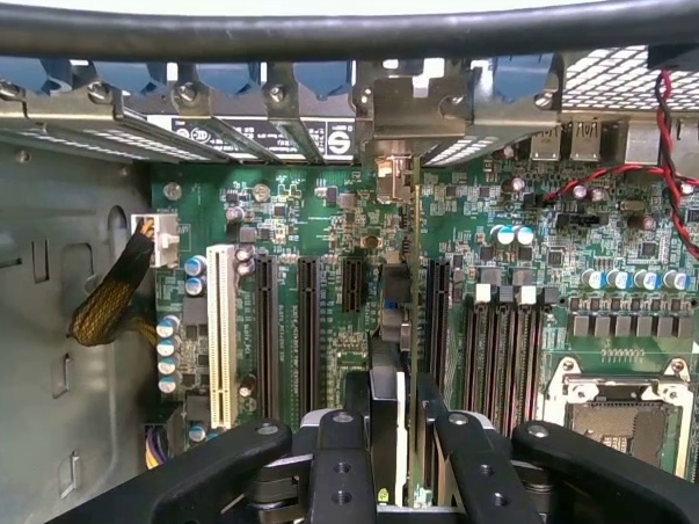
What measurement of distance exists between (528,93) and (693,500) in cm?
8.2

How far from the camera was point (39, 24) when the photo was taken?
64 millimetres

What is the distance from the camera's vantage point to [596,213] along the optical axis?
0.707ft

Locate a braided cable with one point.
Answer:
(107,301)

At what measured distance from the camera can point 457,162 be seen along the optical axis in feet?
0.63

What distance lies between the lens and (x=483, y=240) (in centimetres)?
21.7

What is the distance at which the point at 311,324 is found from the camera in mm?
219

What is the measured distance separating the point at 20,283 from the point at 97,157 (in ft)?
0.19

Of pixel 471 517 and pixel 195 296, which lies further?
pixel 195 296

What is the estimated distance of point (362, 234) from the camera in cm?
21.8

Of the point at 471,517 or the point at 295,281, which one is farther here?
the point at 295,281

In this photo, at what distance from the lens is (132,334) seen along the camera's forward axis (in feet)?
0.70

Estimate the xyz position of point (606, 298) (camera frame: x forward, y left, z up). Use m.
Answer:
(0.220, -0.126, -0.018)

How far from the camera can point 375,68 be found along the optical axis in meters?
0.10

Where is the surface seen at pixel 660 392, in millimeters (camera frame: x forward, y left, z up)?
(222, -155, -65)

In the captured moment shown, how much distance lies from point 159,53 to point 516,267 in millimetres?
189

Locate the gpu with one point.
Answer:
(416,274)

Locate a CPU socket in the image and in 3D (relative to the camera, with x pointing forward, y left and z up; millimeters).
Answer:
(623,413), at (225, -138, -76)

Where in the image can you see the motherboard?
[541,215]

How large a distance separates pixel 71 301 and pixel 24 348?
0.03 metres
